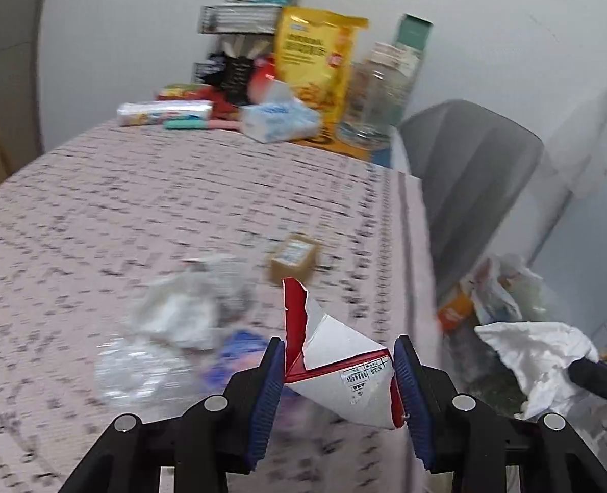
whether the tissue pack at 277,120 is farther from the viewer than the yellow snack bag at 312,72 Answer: Nope.
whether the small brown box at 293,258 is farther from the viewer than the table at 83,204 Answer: Nope.
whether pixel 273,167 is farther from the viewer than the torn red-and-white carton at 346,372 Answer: Yep.
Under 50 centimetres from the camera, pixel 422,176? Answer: Nope.
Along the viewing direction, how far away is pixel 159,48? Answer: Depth: 93.7 centimetres.
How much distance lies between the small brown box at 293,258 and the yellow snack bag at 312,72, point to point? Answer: Roughly 55.9 centimetres in a straight line.
